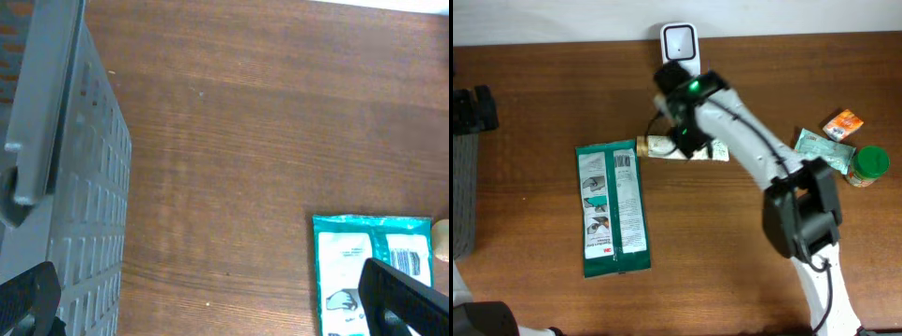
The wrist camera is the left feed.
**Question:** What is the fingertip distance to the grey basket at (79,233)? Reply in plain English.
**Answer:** Close to 111 millimetres.

